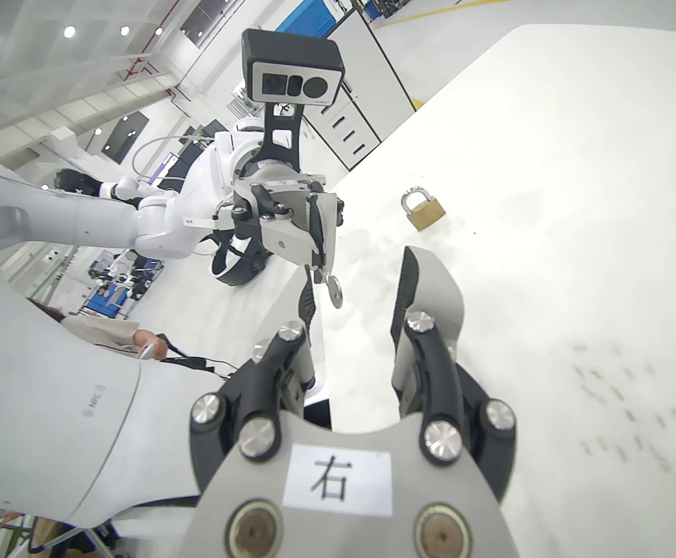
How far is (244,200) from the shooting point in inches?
7.72

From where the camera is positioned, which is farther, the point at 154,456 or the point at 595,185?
the point at 154,456

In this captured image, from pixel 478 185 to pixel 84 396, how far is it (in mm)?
567

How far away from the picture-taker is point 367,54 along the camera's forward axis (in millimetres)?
1551

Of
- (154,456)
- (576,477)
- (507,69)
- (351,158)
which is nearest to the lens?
(576,477)

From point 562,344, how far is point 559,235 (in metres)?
0.104

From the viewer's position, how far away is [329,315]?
39.3cm

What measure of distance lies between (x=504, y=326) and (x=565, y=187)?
15.8cm

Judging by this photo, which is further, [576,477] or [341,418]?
[341,418]

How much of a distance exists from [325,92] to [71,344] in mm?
444

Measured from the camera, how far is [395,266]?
35.1 cm

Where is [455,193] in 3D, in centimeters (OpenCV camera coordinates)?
(15.9, -9.6, 34.6)

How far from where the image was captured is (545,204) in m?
0.251

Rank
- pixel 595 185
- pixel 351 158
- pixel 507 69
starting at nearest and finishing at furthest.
pixel 595 185 < pixel 507 69 < pixel 351 158

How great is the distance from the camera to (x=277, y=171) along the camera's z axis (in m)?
0.227

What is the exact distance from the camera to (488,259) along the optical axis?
0.263 m

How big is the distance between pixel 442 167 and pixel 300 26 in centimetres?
202.6

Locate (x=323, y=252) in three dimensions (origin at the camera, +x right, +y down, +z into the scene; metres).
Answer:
(-0.010, -0.008, 0.164)

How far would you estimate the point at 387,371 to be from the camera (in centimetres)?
27.4

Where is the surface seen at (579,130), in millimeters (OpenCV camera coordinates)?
(268, -149, 266)

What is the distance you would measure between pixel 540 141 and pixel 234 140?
368mm

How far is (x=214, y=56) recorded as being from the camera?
4855 millimetres
